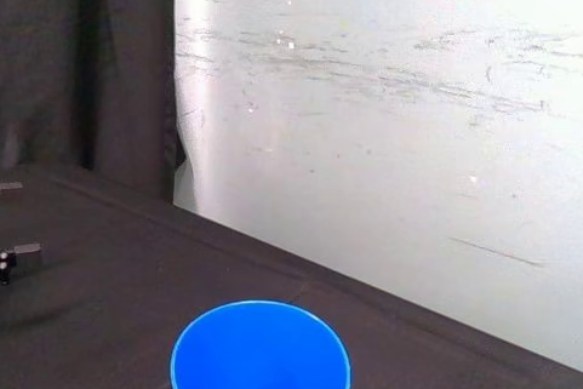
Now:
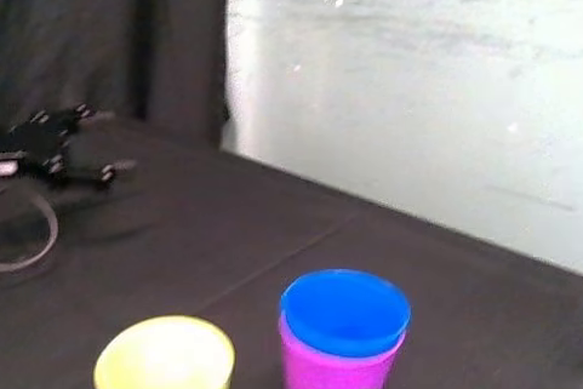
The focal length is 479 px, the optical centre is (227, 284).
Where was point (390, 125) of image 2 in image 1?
[349, 172]
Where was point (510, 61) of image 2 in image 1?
[468, 110]
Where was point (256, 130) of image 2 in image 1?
[212, 172]
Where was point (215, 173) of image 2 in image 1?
[155, 234]
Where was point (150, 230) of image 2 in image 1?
[72, 311]
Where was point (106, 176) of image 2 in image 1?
[2, 264]
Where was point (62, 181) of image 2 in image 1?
out of view
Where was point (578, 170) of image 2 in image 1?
[544, 225]
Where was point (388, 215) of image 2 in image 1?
[342, 285]
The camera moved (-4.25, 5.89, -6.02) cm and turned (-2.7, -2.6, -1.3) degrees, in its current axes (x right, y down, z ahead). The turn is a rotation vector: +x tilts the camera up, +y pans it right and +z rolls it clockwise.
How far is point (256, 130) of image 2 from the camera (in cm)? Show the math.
In image 1: (212, 172)
Lens distortion: small
Corrected for the turn = (212, 172) rotated by (2.7, 2.6, 1.3) degrees = (237, 148)
Disparity in x = 237 - 256 = -19 px
Pixels from centre = 237 - 227 = 10 px
Depth = (focal length × move right - pixels from centre × move ahead) / disparity = (479 × (-4.25) - 10 × (-6.02)) / (-19) = (-2035.75 - (-60.2)) / (-19) = -1975.55 / (-19) = 104.0 cm
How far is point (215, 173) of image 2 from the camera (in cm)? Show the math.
In image 1: (155, 234)
Lens distortion: small
Corrected for the turn = (155, 234) rotated by (2.7, 2.6, 1.3) degrees = (178, 210)
Disparity in x = 178 - 215 = -37 px
Pixels from centre = 178 - 227 = -49 px
Depth = (focal length × move right - pixels from centre × move ahead) / disparity = (479 × (-4.25) - (-49) × (-6.02)) / (-37) = (-2035.75 - 294.98) / (-37) = -2330.73 / (-37) = 63.0 cm
